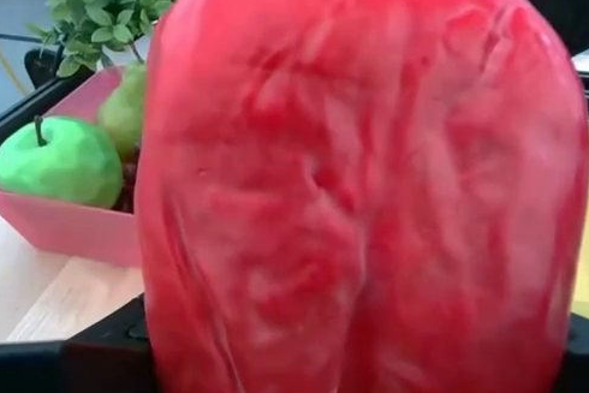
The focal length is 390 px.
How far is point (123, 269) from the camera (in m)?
0.29
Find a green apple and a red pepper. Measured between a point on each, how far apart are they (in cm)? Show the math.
Green apple: at (57, 160), depth: about 25.6 cm
Red pepper: at (361, 198), depth: about 5.5 cm
Gap in the image plane: about 16.5 cm
Depth gap = 25.6 - 5.5 = 20.1 cm
Total distance = sqrt(gap in the image plane^2 + depth gap^2) = sqrt(16.5^2 + 20.1^2) = 26.0 cm
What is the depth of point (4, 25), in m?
2.90
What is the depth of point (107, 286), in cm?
27.5
